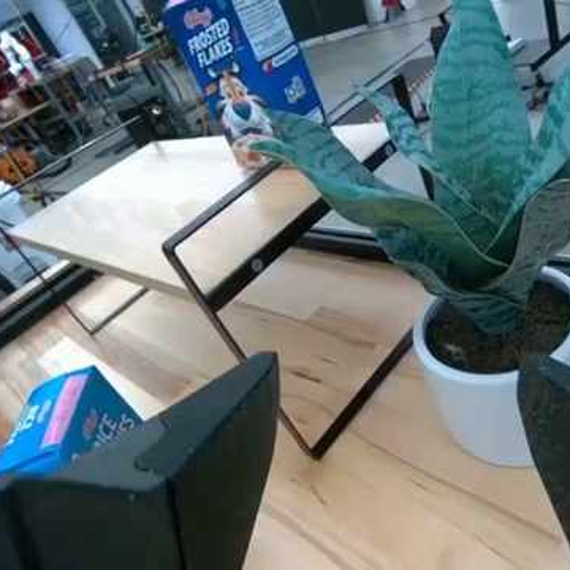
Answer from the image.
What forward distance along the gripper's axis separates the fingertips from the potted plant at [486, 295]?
Roughly 13.9 cm
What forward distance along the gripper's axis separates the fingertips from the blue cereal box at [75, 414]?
Roughly 14.1 cm
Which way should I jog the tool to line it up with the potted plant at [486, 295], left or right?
Right
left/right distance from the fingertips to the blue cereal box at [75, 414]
16.4 cm to the left
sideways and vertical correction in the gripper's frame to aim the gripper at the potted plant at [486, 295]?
5.4 cm to the right, 3.7 cm down
